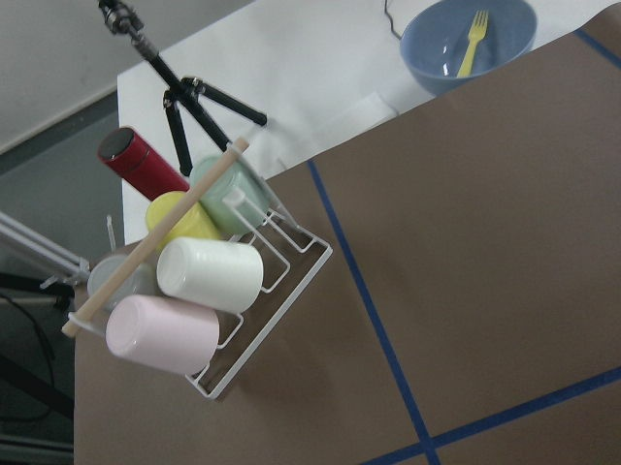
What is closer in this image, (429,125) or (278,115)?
(429,125)

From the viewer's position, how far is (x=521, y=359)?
1.380ft

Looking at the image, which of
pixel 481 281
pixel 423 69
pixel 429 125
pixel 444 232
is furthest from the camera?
pixel 423 69

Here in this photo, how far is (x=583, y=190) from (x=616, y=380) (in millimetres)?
198

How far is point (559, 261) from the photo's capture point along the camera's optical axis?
45.2 centimetres

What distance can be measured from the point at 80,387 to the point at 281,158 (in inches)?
18.51

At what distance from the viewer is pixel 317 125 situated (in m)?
0.813

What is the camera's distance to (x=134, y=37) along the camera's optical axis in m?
0.611

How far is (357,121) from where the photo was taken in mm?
785

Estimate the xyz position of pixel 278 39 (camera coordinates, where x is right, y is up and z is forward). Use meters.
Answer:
(-0.070, 0.430, 0.988)

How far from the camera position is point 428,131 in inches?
23.11

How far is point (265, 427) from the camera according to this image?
472 mm

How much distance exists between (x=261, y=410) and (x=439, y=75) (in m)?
0.577

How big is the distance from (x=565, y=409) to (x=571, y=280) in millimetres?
123

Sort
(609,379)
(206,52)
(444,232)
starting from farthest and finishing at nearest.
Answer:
(206,52)
(444,232)
(609,379)

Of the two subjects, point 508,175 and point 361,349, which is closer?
point 361,349

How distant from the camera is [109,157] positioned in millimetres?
610

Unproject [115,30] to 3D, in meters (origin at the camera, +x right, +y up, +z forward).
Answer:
(-0.259, 0.272, 0.598)

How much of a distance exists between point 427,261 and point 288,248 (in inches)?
6.72

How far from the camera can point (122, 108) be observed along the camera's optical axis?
3.540 feet

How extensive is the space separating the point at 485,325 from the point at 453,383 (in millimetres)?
65

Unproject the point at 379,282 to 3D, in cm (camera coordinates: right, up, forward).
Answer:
(7.7, -5.3, 50.8)

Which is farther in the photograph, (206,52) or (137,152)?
(206,52)
